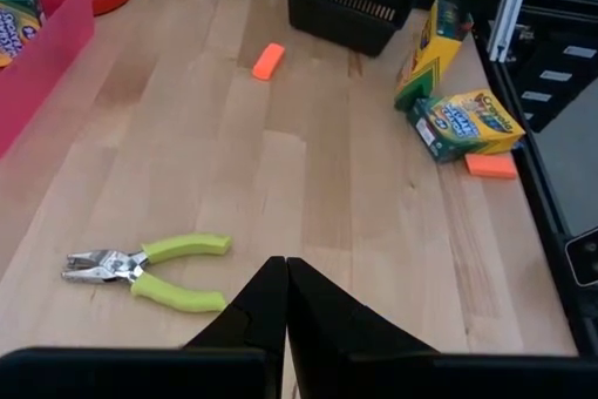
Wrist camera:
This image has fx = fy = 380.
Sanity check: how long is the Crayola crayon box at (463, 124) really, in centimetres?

10.6 cm

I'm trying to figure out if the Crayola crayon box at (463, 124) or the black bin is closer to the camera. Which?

the Crayola crayon box

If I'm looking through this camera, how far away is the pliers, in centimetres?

29.8 cm

